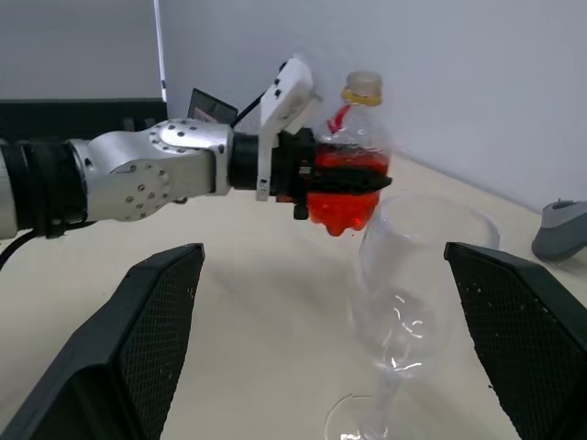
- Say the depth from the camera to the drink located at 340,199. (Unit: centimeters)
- 29.7 cm, roughly.
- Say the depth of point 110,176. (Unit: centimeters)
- 24.6 cm, roughly.
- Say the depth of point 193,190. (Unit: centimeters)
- 29.4 cm, roughly.
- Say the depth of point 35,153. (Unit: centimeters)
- 23.0 cm, roughly.
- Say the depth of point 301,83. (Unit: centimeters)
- 24.6 cm, roughly.
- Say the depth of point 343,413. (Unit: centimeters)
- 26.0 cm, roughly.
